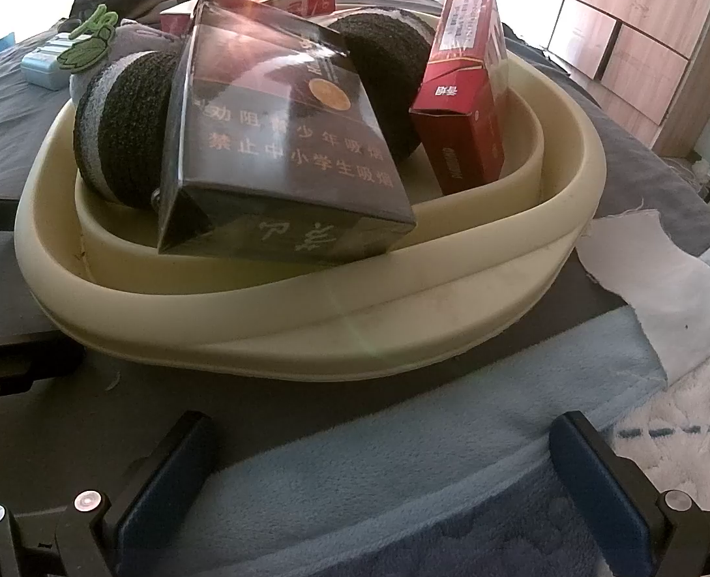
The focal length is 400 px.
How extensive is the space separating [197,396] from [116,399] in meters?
0.033

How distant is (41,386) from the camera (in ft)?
0.411

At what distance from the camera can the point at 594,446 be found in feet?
0.279

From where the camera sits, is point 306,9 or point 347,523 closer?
point 347,523

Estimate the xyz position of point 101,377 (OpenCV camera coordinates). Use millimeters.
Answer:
(-97, 33, 131)

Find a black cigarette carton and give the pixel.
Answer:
(281,143)

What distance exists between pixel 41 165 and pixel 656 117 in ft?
6.237

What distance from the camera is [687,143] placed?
1356 mm

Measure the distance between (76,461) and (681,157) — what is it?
87.63 inches

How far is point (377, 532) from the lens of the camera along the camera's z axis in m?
0.101

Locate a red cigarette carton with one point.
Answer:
[464,117]

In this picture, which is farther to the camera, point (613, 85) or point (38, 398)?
point (613, 85)

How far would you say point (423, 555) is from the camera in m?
0.098

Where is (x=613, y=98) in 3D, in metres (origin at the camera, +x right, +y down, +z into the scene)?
(1.141, -0.867, 1.415)

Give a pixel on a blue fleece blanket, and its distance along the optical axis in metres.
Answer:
(379, 508), 0.105 metres

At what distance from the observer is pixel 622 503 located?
6.4 centimetres

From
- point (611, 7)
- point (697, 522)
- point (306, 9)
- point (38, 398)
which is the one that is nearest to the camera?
point (697, 522)

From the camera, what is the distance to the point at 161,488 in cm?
8.1

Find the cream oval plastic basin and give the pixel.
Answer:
(314, 338)

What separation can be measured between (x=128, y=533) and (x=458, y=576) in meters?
0.089

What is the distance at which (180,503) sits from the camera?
0.091 m
